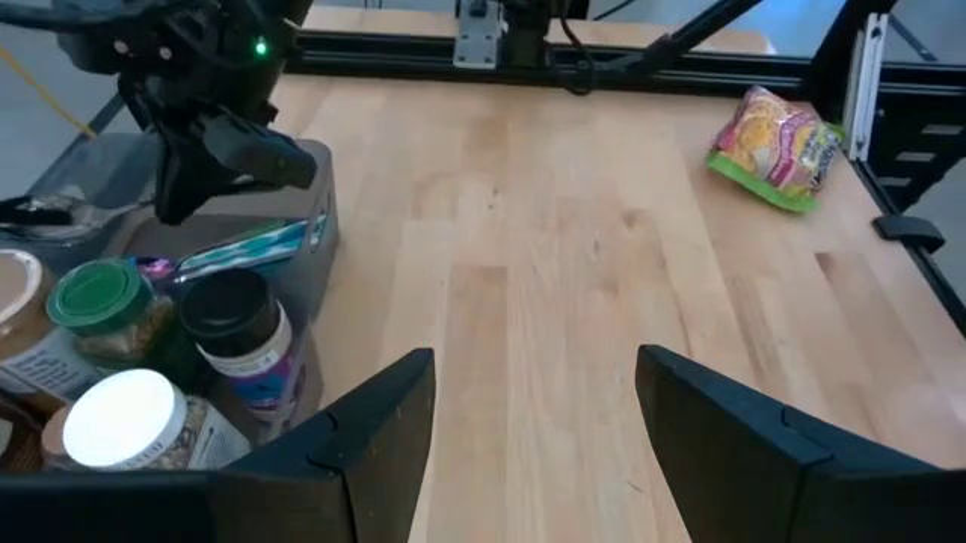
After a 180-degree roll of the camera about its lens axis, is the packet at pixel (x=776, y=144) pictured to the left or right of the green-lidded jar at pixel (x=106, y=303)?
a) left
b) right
a

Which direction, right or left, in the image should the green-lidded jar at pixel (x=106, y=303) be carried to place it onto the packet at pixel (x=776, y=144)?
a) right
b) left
a

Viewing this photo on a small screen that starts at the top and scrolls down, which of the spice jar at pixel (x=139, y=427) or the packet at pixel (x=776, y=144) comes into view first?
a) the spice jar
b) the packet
b

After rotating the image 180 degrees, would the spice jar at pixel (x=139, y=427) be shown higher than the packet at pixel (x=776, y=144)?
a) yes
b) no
a

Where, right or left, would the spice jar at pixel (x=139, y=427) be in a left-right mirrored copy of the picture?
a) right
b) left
a

